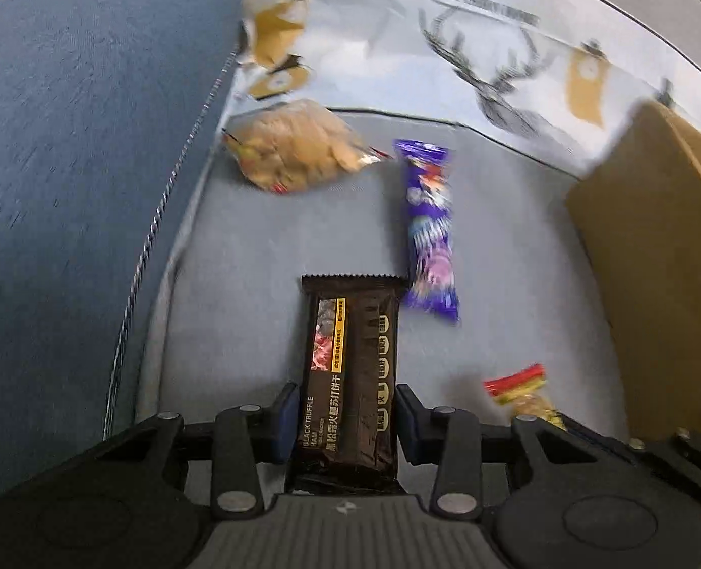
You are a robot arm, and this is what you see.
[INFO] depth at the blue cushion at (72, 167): 96 mm
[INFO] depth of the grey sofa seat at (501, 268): 242 mm
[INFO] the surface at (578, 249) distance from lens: 269 mm
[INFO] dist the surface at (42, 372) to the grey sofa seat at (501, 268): 255 mm
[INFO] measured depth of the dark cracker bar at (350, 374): 153 mm
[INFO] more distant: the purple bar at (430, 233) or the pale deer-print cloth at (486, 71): The pale deer-print cloth
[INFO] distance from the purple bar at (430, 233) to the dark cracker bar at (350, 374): 108 mm
